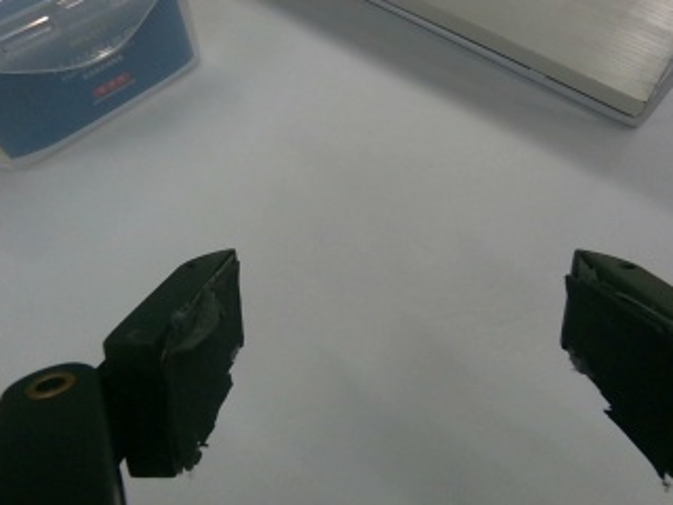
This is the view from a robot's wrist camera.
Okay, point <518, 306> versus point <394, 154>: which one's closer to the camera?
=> point <518, 306>
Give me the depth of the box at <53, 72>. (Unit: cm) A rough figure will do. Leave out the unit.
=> 19
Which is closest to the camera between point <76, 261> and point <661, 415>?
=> point <661, 415>
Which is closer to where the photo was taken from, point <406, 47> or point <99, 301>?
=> point <99, 301>
